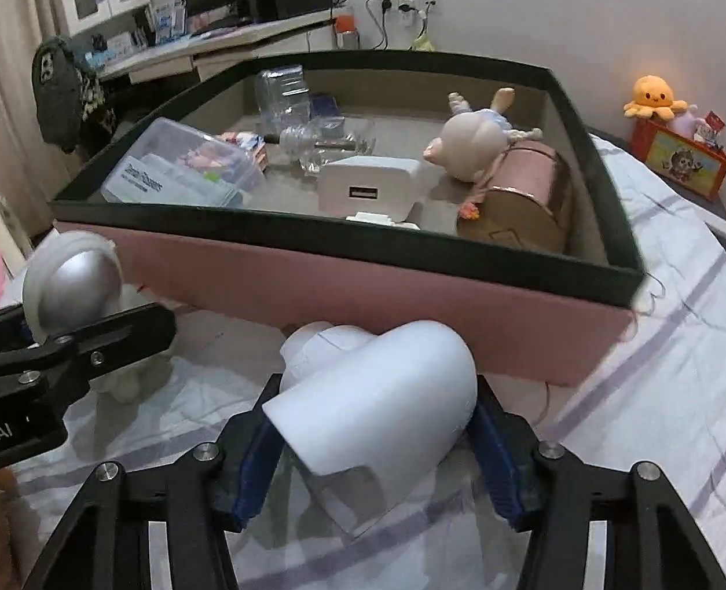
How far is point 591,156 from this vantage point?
12.3 cm

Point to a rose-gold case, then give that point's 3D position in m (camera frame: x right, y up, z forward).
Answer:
(521, 204), at (0.058, 0.033, 0.119)

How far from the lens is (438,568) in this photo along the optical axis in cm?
8.2

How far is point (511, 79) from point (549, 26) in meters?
1.02

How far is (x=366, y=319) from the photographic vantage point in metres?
0.12

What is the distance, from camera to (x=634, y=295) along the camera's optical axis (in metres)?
0.08

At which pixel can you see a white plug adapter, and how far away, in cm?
(382, 395), 7.8 cm

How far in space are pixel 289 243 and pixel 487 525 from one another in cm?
10.7

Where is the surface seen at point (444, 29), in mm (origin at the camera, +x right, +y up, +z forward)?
(279, 940, 985)

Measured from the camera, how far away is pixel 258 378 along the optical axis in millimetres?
131

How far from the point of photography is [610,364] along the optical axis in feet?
0.38

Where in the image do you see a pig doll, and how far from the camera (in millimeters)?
(469, 140), 169 millimeters

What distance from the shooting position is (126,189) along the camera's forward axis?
0.500 ft

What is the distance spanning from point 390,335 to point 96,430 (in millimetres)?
136

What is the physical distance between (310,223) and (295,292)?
0.096 feet

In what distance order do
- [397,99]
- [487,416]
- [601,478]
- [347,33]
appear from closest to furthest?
[601,478]
[487,416]
[397,99]
[347,33]

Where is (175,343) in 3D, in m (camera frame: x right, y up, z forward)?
(-0.084, -0.022, 0.144)

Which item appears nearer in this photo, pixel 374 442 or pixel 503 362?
pixel 374 442

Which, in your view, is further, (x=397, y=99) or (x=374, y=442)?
(x=397, y=99)

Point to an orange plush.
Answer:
(655, 96)

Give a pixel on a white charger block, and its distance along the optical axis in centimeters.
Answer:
(371, 183), 14.3 centimeters

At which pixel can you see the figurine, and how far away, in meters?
(73, 285), 0.090 meters

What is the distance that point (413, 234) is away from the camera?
0.09 metres
